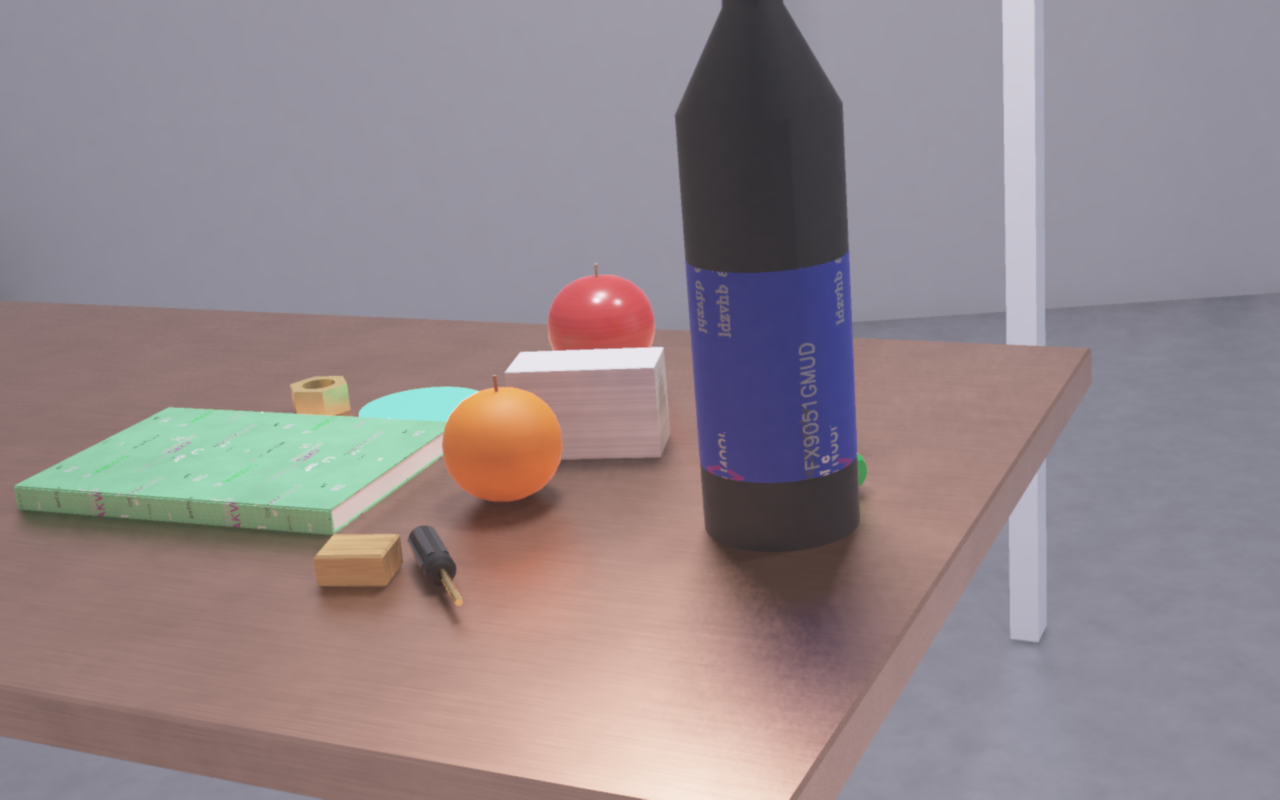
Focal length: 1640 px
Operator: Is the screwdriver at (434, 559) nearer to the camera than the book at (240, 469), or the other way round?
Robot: the screwdriver
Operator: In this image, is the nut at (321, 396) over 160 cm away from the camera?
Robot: no
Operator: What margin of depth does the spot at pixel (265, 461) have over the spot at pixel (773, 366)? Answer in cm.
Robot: approximately 19.8 cm
